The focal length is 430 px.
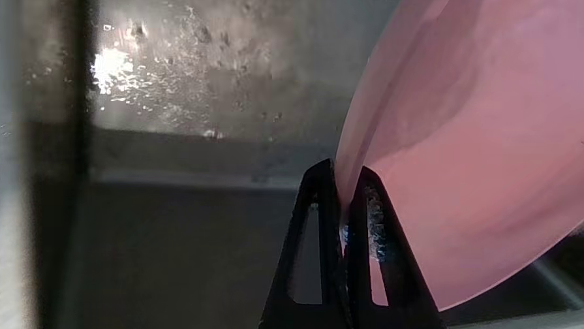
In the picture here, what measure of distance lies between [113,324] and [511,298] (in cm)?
36.5

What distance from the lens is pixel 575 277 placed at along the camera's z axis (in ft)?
1.460

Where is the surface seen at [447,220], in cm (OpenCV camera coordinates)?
(6.8, 2.4, 18.3)

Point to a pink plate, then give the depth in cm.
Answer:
(515, 130), 17.7 cm

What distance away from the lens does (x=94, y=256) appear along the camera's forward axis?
0.312m

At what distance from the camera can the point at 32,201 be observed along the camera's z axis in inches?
6.27

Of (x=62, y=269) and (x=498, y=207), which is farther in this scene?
(x=62, y=269)

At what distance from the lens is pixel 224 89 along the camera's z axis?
396 millimetres

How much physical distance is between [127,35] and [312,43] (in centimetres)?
16.3

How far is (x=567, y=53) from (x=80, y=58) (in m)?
0.315

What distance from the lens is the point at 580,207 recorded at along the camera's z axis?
21.1 cm

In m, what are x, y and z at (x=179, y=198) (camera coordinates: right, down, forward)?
(-0.106, 0.032, 0.398)

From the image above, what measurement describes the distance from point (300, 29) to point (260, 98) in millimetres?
73

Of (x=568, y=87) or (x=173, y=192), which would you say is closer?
(x=568, y=87)

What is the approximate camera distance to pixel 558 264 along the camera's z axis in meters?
0.461

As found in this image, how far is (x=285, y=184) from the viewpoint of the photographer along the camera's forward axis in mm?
463

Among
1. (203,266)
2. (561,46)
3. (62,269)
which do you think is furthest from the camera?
(203,266)

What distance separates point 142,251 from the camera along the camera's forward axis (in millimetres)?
330
